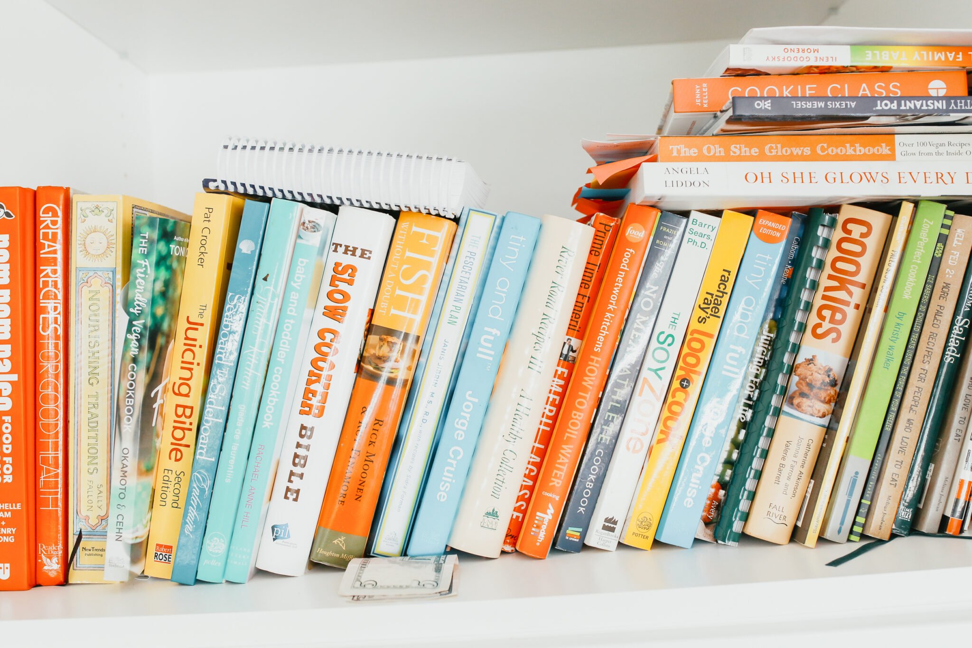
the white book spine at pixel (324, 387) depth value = 45.2 centimeters.
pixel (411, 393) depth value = 46.4 centimeters.
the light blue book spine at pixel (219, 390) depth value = 44.3 centimeters.
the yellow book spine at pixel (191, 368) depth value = 44.3 centimeters.
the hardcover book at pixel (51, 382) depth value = 44.1 centimeters.
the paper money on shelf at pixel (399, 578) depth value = 42.5 centimeters.
